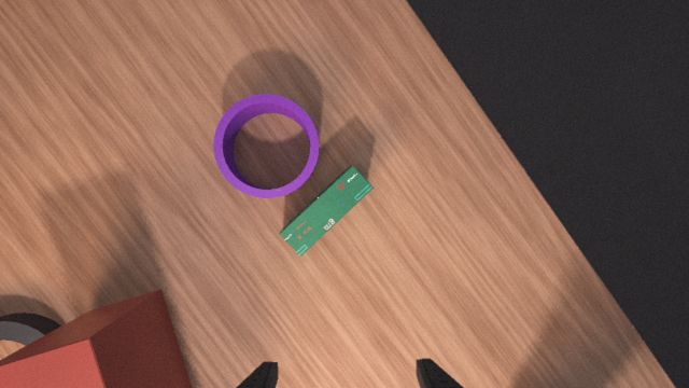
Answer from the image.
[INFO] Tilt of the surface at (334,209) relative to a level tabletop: 0°
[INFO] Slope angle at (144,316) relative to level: 90°
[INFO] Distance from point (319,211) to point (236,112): 4.4 inches
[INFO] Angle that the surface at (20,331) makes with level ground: 0°
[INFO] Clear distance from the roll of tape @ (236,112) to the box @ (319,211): 0.7 inches
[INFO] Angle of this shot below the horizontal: 85°
